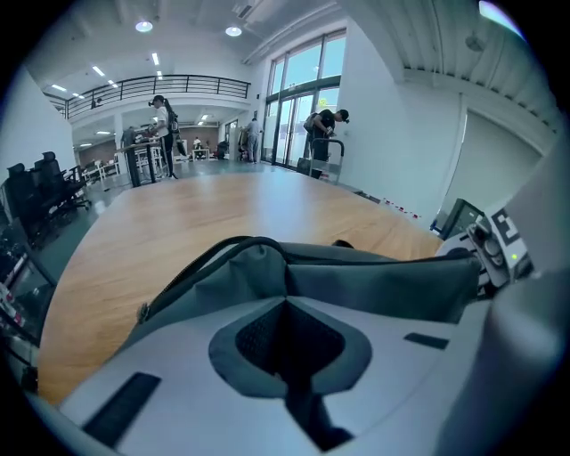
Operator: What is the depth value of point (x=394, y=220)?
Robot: 16.2 inches
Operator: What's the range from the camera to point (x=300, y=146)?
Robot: 143.9 inches
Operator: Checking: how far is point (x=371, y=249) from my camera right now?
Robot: 9.6 inches
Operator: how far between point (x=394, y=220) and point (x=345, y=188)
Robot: 82.7 inches
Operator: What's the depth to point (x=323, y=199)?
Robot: 18.4 inches
